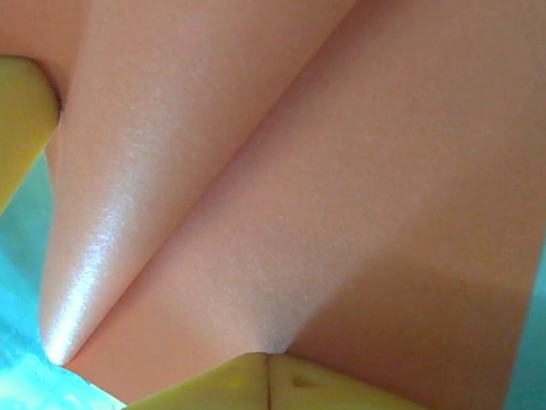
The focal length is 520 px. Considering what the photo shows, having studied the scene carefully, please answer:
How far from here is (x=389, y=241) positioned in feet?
0.229

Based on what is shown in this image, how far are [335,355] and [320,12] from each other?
53mm

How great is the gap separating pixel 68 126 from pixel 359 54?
6.1 centimetres

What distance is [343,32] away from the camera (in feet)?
0.203

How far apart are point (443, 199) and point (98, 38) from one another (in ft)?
0.193

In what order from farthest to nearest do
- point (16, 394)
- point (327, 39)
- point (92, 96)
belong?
point (16, 394), point (92, 96), point (327, 39)

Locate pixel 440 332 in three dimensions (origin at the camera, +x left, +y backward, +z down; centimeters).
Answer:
(-2.3, -7.0, 1.7)

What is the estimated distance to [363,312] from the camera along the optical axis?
0.252ft

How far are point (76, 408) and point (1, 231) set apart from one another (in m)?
0.060

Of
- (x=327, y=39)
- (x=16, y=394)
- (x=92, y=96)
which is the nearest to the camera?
(x=327, y=39)

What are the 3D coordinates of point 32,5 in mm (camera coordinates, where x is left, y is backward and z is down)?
(42, -88, -35)

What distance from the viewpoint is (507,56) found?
0.053 m

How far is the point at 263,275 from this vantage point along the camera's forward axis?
0.283ft

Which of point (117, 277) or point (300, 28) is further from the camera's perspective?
point (117, 277)

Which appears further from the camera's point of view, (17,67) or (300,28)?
(17,67)

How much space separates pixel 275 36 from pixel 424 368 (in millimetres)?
50

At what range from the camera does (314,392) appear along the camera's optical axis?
0.250 feet

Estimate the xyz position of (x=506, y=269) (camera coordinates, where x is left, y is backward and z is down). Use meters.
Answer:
(-0.028, -0.062, 0.008)

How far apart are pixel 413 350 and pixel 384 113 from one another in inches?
1.35

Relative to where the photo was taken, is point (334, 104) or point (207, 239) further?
point (207, 239)

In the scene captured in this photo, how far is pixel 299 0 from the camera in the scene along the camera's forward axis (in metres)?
0.062

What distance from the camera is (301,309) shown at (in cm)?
8.4

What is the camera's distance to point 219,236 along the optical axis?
8.9cm
